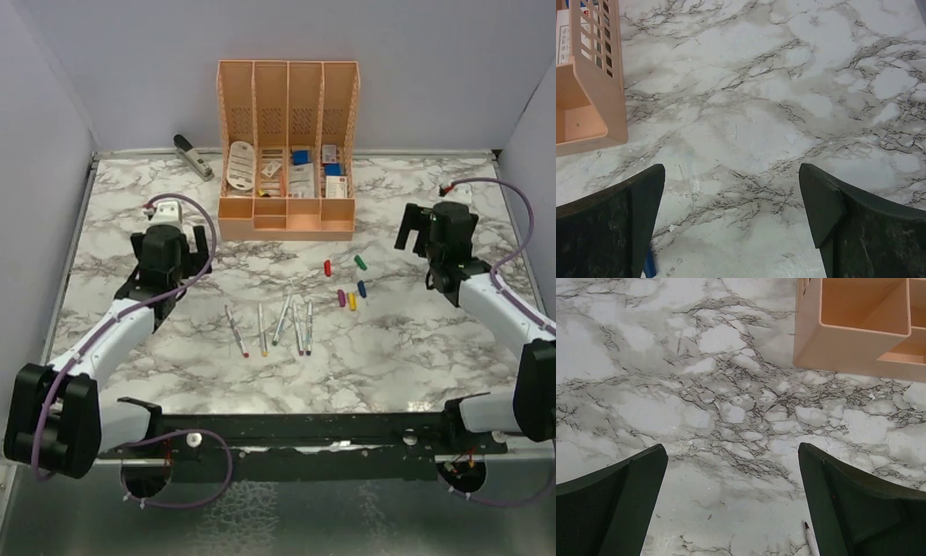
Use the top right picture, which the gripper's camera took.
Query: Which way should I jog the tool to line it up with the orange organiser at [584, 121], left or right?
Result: It's left for the orange organiser at [584, 121].
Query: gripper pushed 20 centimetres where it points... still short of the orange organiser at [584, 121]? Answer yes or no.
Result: No
